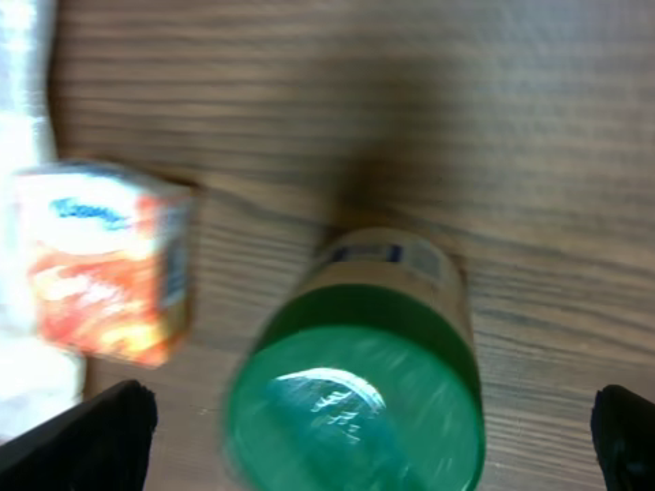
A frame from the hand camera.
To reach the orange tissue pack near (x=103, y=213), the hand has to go left.
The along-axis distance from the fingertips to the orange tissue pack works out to 2.8 inches.
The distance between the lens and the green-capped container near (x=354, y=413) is 3.9 inches.
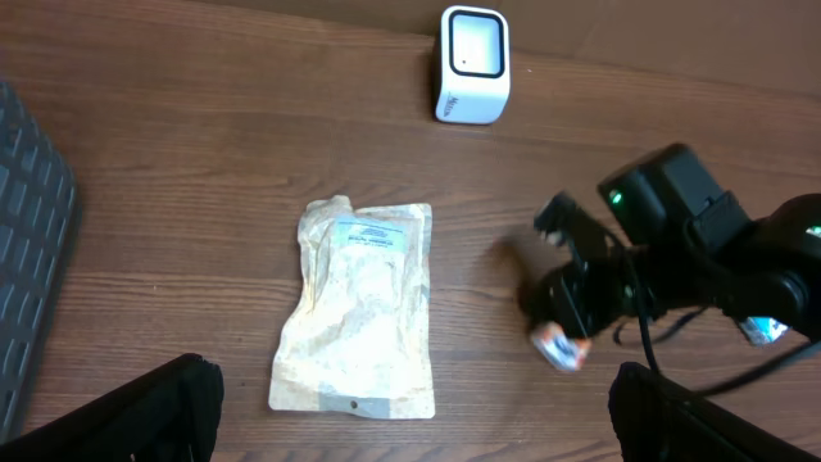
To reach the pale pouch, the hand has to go left.
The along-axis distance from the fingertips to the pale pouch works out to 9.2 inches.
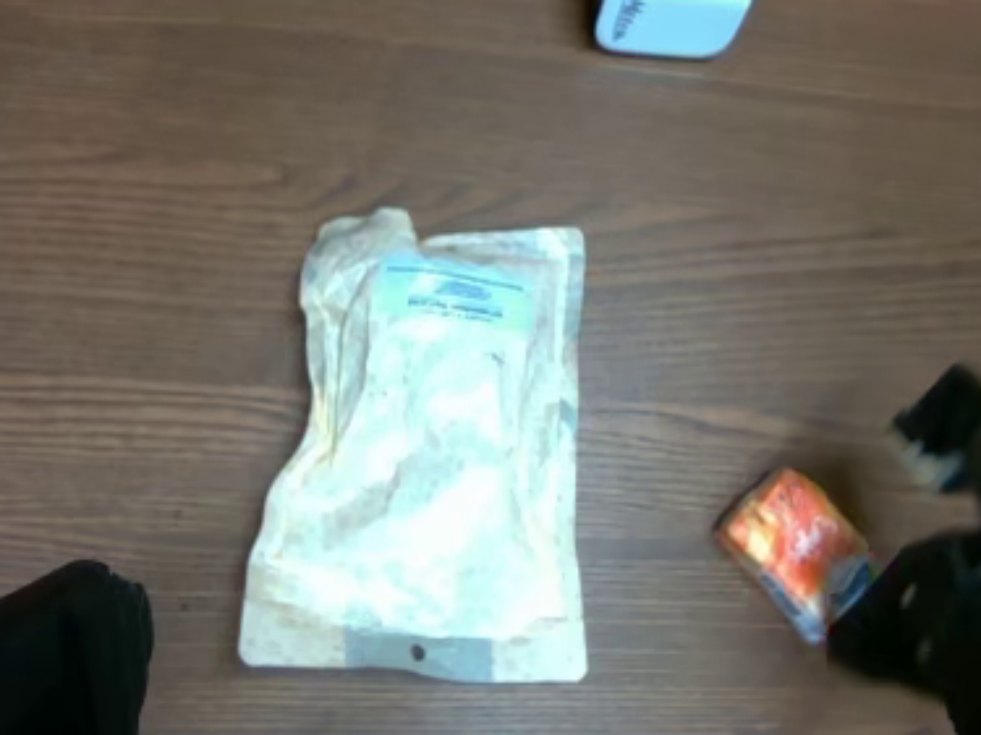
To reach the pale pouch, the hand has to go left.
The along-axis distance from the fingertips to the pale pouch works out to 8.7 inches.
